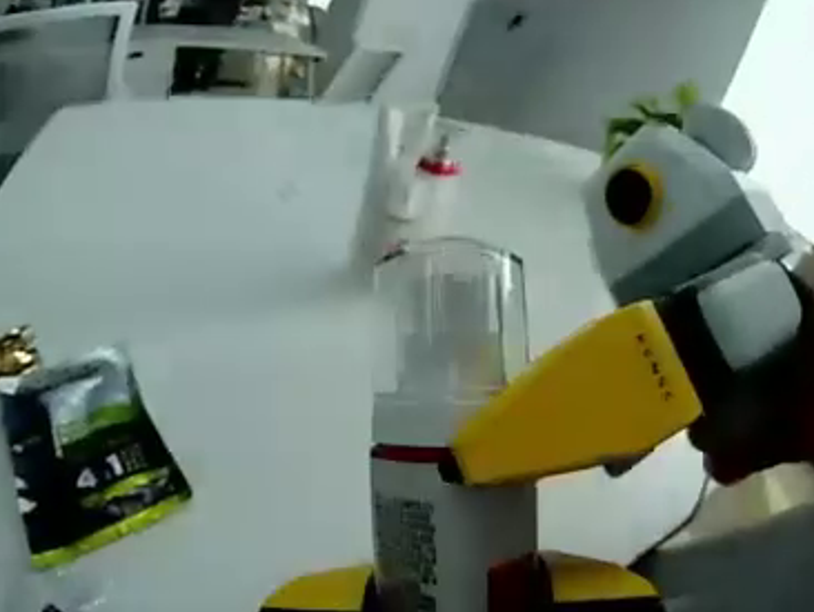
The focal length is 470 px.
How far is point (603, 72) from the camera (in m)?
2.60
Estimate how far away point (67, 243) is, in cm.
35.9
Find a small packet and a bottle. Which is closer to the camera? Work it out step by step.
Small packet: at (94, 468), depth ≈ 21.8 cm
Bottle: at (457, 546), depth ≈ 8.2 cm
Compare the depths: 8.2 < 21.8
Answer: bottle
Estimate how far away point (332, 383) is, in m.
0.35
